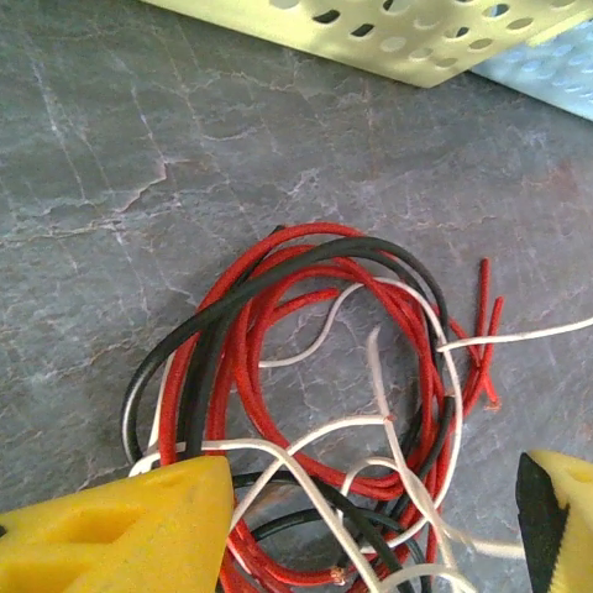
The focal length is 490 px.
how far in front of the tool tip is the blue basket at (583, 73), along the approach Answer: About 0.192 metres.
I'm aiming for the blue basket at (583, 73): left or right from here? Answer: Right.
